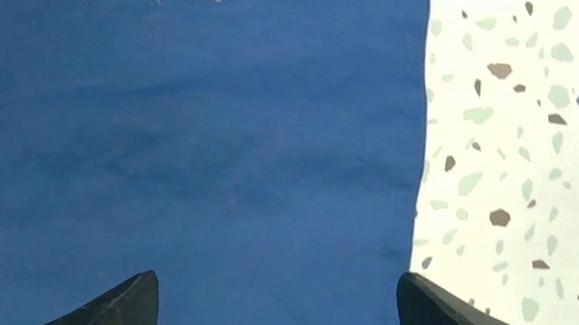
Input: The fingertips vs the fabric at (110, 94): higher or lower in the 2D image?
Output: The fingertips are lower in the 2D image.
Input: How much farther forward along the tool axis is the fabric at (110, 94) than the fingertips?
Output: 7.2 inches in the pointing direction.
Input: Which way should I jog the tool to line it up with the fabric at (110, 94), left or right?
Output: For the fabric at (110, 94), it's left.
